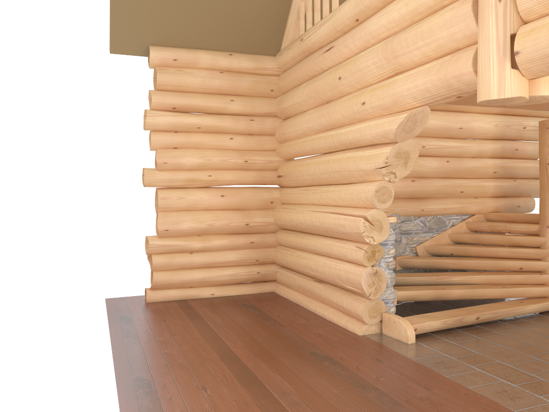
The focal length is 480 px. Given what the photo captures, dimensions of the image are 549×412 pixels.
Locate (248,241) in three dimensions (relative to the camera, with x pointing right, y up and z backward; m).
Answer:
(-0.48, -0.66, -8.74)

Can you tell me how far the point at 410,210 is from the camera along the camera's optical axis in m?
7.79

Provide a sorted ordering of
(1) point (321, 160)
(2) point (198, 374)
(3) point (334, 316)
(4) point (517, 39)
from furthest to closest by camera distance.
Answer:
(1) point (321, 160) → (3) point (334, 316) → (2) point (198, 374) → (4) point (517, 39)

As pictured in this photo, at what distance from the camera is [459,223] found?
325 inches

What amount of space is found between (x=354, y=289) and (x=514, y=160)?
442 centimetres

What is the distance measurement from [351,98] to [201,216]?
3.53 meters

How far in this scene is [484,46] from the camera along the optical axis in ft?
13.1

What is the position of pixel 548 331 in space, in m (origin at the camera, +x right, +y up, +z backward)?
(3.55, -1.63, -6.16)

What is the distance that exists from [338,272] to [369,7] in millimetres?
3486

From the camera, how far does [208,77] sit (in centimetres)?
833

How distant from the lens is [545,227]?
23.9 ft

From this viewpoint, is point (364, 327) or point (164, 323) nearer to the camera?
point (364, 327)

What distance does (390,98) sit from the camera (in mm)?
5446

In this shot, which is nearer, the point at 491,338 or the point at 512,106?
the point at 491,338

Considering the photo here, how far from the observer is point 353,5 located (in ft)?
20.4

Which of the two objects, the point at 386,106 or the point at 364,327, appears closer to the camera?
the point at 386,106

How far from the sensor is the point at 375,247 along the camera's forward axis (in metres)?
6.14

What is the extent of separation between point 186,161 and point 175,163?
0.61 feet

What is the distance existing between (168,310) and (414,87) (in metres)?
5.01

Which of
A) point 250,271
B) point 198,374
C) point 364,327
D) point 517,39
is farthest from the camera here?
point 250,271

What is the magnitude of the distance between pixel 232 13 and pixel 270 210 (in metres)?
3.52

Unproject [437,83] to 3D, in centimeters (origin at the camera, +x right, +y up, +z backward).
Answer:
(161, 121, -470)

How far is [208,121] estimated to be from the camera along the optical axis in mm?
8315
